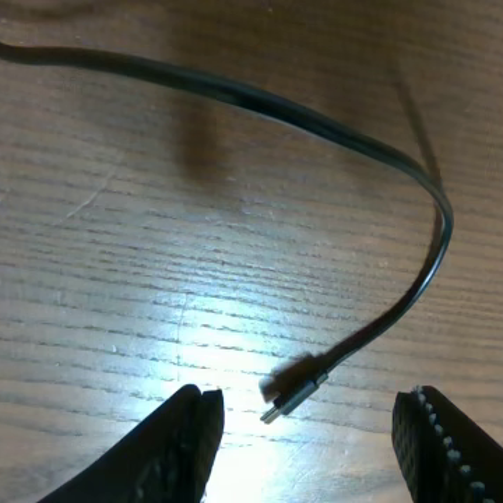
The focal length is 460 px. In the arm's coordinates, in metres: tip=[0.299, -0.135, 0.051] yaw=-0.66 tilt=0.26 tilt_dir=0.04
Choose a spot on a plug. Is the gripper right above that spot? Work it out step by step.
Plug: pixel (295, 382)
Going straight down, the gripper lands at: (270, 299)
Gap right in the image ≈ 0.009 m
Gap up in the image ≈ -0.034 m
Image right, in the arm's axes = (cos(yaw), sin(yaw)) = (cos(-0.66), sin(-0.66)) = (0.790, -0.613)
Image up, in the arm's axes = (-sin(yaw), cos(yaw)) = (0.613, 0.790)
Move = gap right * image right + gap up * image up = 0.009 * (0.790, -0.613) + (-0.034) * (0.613, 0.790) = (-0.014, -0.032) m
Target = tip + move = (0.299, -0.135) + (-0.014, -0.032) = (0.285, -0.167) m
Distance to move = sqrt((-0.014)^2 + (-0.032)^2) = 0.035 m
Lined up (within 0.02 m)? 0.035 >= 0.02, so no
